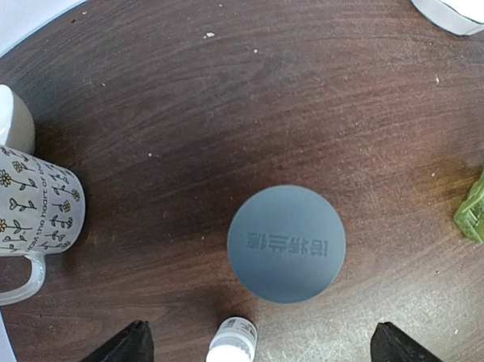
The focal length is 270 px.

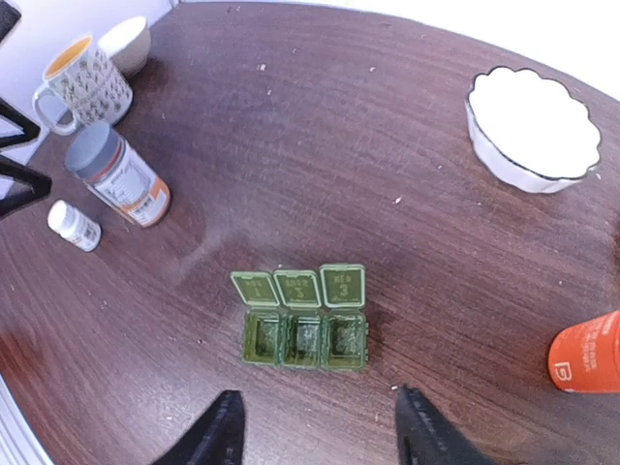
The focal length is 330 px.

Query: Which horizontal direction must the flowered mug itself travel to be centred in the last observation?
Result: right
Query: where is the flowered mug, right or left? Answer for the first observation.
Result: left
